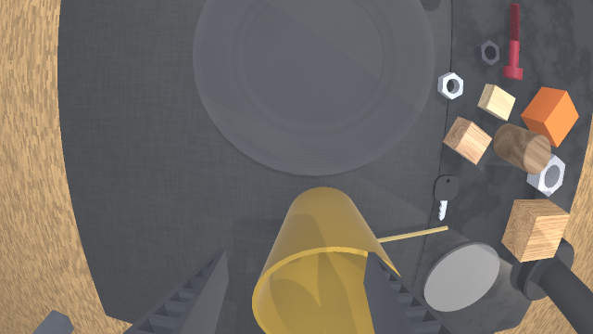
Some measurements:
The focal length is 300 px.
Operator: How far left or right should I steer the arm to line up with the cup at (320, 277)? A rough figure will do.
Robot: 2 cm to the right
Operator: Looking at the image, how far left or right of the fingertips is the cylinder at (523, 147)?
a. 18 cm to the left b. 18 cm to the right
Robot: b
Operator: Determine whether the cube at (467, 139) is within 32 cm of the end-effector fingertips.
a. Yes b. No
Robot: a
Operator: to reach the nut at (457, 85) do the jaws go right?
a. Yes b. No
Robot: a
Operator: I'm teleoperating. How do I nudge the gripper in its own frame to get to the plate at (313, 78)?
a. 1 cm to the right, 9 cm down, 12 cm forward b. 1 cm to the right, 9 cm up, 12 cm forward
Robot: b
